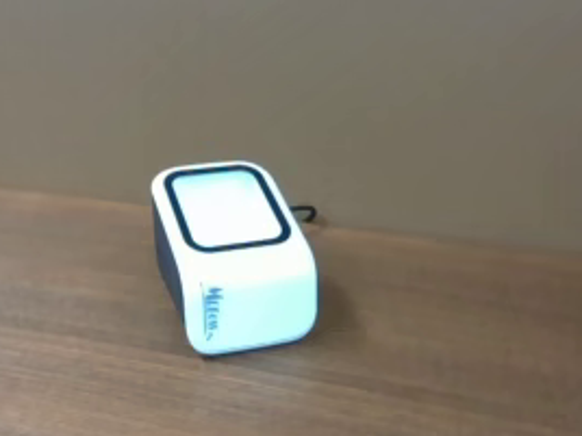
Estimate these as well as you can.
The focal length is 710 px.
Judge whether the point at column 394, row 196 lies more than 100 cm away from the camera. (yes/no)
no
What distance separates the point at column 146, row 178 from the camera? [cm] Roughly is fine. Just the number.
66
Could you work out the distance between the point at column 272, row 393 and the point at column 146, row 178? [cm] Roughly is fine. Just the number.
31
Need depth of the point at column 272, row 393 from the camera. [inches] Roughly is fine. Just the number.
16
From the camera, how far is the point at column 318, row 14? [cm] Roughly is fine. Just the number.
57
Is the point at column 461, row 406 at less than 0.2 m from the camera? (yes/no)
no
